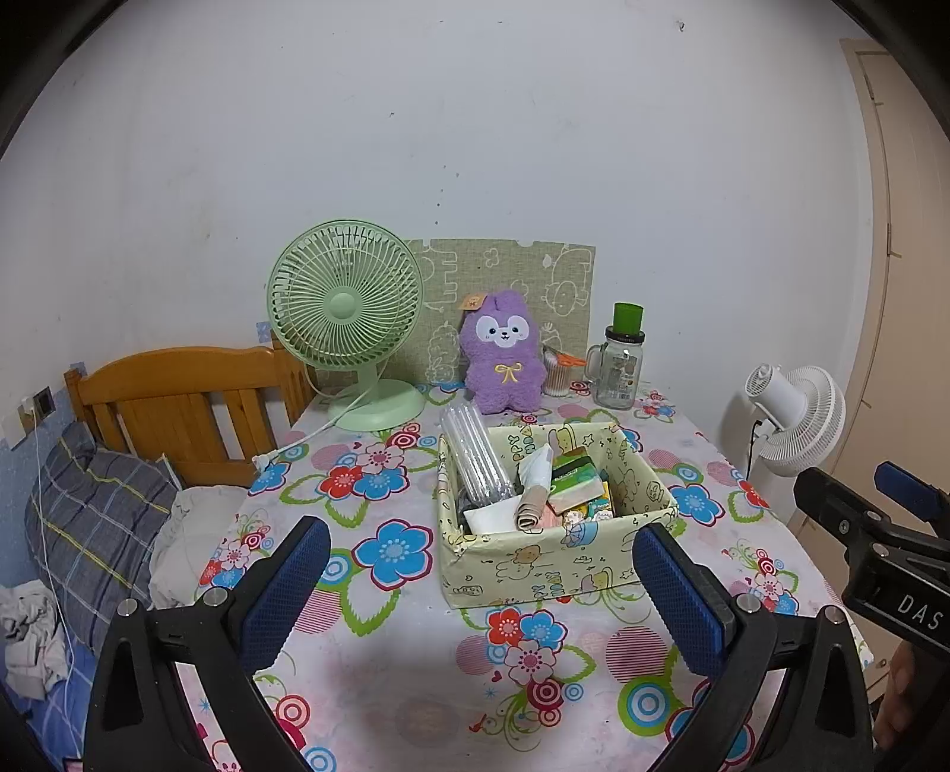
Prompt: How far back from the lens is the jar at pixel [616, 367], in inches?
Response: 23.7 inches, roughly.

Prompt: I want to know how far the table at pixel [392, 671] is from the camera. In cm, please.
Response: Roughly 23.2 centimeters.

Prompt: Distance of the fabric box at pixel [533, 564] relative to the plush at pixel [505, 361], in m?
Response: I'd say 0.388 meters.

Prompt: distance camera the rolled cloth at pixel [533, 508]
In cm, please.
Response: Approximately 30.4 centimeters.

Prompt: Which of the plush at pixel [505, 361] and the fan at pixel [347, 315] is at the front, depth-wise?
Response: Looks like the fan.

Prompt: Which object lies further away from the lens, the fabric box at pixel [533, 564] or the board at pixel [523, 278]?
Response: The board lies farther out.

